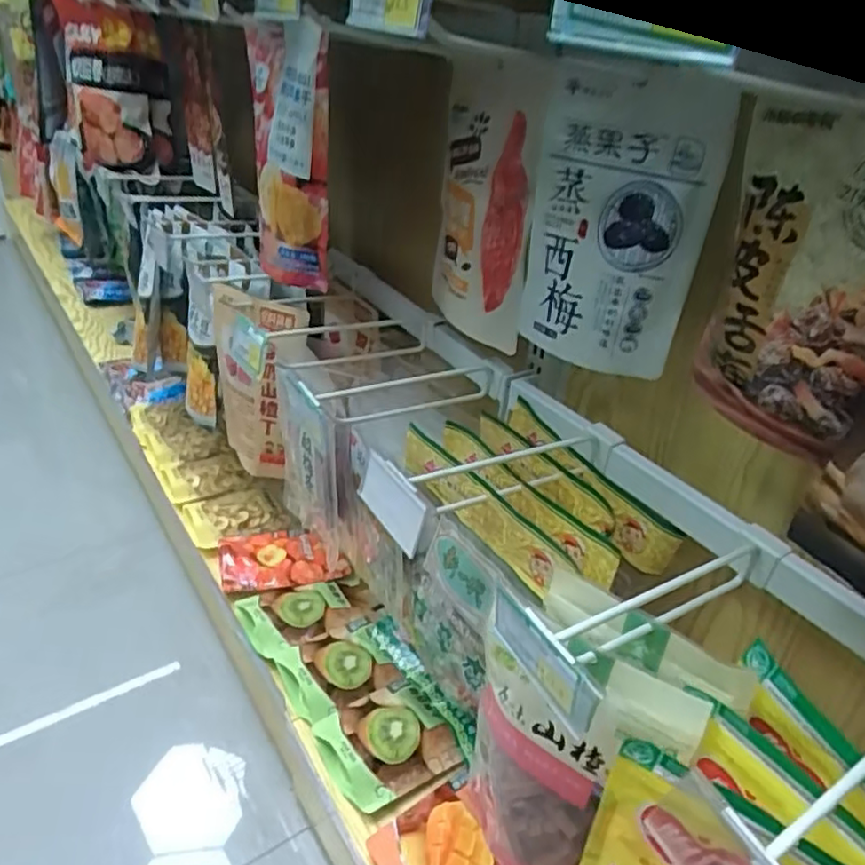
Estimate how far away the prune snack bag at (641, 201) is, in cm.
48.2
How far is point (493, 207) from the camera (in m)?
0.564
